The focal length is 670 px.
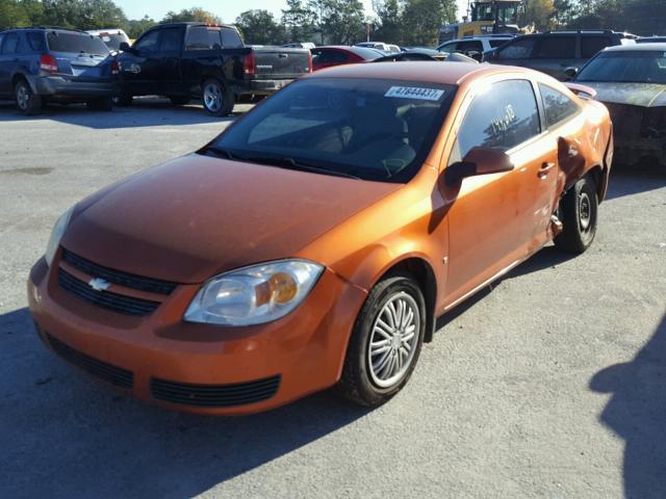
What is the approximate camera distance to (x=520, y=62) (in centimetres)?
1568

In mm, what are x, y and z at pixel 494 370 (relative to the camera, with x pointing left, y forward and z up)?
(-900, 3750, -674)

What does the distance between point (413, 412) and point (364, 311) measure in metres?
0.65

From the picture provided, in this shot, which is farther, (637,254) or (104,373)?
(637,254)

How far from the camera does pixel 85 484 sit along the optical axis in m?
2.74

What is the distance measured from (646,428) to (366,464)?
1384mm

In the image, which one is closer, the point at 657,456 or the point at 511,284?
the point at 657,456

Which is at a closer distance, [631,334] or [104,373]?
[104,373]

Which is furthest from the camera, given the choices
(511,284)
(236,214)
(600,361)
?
(511,284)

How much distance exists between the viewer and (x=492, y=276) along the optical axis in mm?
4215

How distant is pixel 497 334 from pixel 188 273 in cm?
217

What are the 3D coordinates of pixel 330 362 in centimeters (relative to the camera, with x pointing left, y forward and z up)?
(1, 295, -49)

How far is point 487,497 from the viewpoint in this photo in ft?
8.95

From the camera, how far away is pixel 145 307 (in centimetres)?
282

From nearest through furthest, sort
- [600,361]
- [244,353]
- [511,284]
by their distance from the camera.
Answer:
[244,353] → [600,361] → [511,284]

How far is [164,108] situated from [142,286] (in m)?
14.1

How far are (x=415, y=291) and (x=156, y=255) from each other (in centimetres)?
129

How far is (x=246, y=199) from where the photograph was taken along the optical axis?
11.0 feet

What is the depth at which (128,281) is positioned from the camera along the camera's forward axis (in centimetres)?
289

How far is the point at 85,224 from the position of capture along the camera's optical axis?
331cm

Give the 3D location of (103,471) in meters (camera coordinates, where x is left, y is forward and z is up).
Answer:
(0.96, 2.83, -0.93)

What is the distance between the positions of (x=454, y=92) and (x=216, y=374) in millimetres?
2230

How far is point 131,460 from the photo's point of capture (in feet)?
9.53
